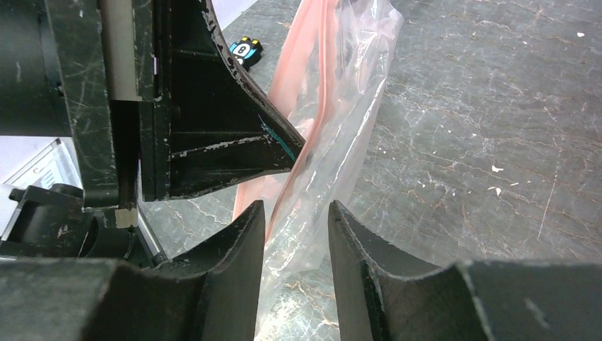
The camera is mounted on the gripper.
the spot at pixel (70, 110) camera depth: 8.4 cm.
the spot at pixel (171, 23) to the spot at pixel (166, 187) straight line: 6.2 cm.
the spot at pixel (117, 162) camera depth: 10.1 cm.
